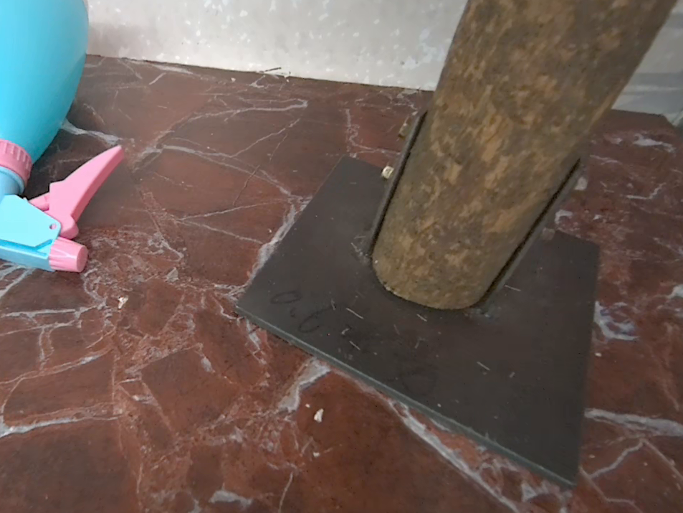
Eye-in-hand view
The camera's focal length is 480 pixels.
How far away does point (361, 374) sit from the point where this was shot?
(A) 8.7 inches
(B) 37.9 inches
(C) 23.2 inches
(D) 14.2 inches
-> A
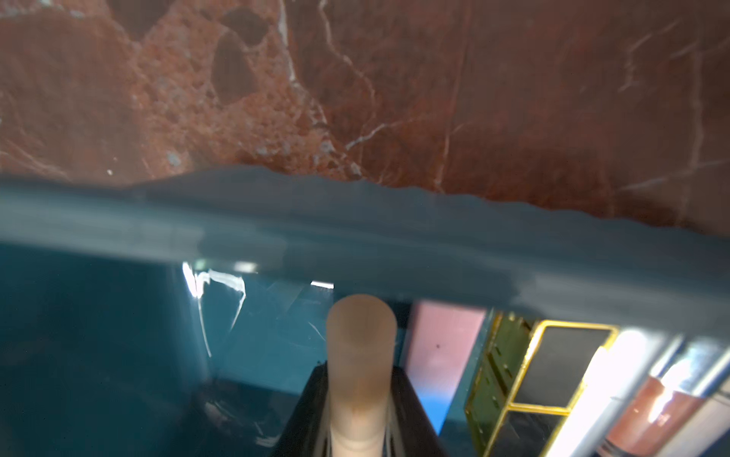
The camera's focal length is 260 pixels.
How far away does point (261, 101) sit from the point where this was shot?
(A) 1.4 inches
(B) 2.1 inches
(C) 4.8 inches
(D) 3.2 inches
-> D
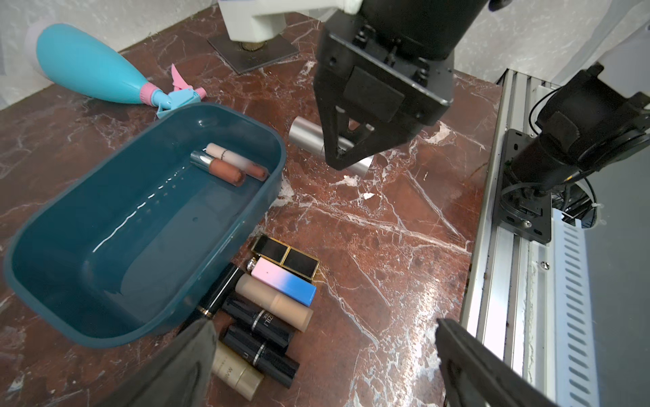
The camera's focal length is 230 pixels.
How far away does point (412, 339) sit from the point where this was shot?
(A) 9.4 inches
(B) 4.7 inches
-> A
